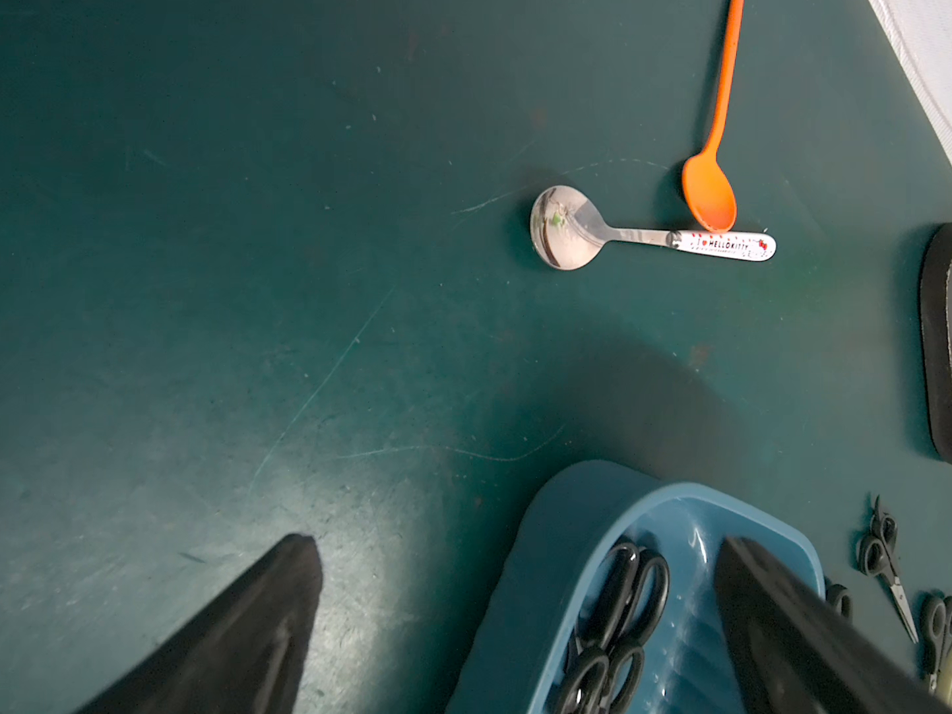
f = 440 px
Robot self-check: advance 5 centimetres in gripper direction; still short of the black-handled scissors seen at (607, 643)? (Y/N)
Y
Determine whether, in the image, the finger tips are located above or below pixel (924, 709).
above
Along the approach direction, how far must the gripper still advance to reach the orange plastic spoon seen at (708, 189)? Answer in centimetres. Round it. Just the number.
19
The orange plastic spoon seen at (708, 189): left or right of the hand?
right
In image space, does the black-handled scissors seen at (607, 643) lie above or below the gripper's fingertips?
below
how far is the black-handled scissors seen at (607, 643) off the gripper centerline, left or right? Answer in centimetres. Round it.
4 right
